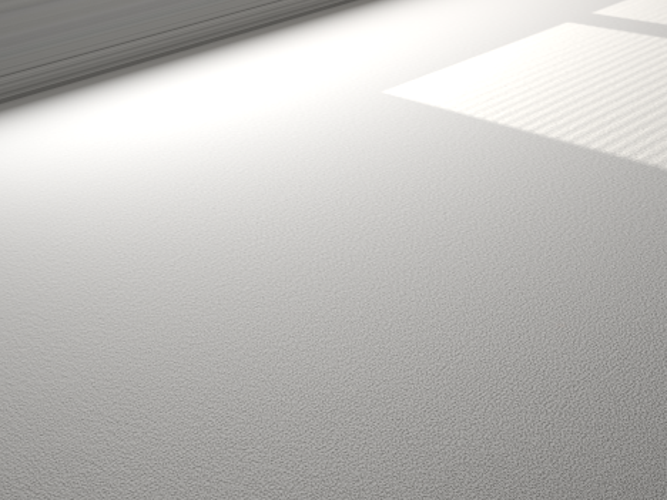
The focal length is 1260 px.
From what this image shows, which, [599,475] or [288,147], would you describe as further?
[288,147]

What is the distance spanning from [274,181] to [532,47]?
1.67 m

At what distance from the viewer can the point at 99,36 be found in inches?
179

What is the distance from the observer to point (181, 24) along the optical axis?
16.0 ft

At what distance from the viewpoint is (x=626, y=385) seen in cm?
224

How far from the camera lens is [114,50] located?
462cm

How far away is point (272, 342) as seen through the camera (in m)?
2.43

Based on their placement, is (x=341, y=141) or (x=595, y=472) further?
(x=341, y=141)

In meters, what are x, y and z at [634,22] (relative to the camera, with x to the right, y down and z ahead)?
(1.15, -0.88, 4.96)

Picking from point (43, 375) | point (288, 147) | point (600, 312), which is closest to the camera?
point (43, 375)

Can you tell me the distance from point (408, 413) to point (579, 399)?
0.29 meters

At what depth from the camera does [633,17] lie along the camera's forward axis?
5034 mm

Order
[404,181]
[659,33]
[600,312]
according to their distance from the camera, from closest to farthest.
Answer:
[600,312]
[404,181]
[659,33]

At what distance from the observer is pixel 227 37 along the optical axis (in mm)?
5093

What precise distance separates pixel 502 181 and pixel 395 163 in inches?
12.6

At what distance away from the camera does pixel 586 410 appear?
2160 millimetres

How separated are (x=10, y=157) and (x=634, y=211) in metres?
1.77

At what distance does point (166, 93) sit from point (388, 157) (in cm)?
111

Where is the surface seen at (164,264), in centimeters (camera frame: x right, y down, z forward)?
(-38, 3, 282)

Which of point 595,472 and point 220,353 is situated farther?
point 220,353

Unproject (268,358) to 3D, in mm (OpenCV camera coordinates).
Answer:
(-122, 200, 2367)

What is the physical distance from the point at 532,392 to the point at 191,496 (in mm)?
631

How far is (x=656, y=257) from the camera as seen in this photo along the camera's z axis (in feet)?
9.05
